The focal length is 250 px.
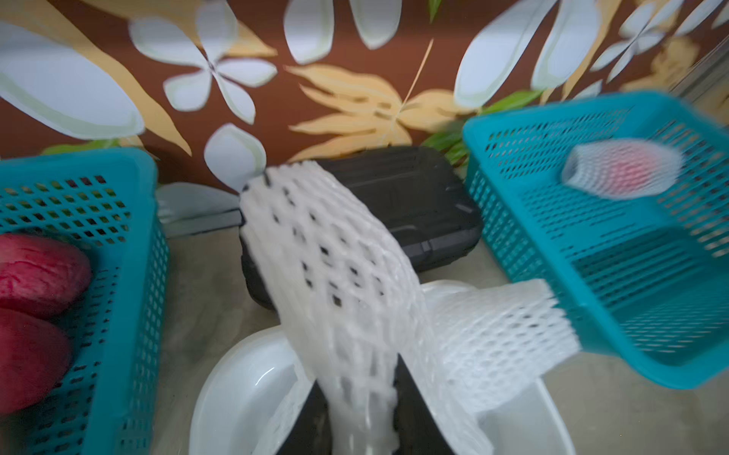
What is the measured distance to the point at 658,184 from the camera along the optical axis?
0.351m

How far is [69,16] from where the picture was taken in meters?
0.168

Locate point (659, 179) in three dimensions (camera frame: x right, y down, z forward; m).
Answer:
(0.405, -0.058, 0.347)

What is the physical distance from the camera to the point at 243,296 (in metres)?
0.270

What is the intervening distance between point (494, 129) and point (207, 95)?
0.304 metres

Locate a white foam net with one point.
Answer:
(327, 256)

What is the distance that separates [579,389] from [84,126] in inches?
20.21

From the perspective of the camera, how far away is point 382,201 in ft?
0.874

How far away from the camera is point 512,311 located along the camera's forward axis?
0.172 metres

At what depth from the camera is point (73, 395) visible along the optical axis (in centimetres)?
21.2

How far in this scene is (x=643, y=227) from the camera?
0.366 meters

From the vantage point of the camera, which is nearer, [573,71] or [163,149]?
[163,149]

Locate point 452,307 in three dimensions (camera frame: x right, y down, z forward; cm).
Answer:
(6.7, 5.8, 19.1)

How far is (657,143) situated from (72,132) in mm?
677

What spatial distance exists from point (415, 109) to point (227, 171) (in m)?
0.237

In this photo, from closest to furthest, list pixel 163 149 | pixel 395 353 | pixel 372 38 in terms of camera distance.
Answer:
1. pixel 395 353
2. pixel 372 38
3. pixel 163 149

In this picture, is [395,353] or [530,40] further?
[530,40]

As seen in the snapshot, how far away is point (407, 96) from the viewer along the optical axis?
0.295 meters
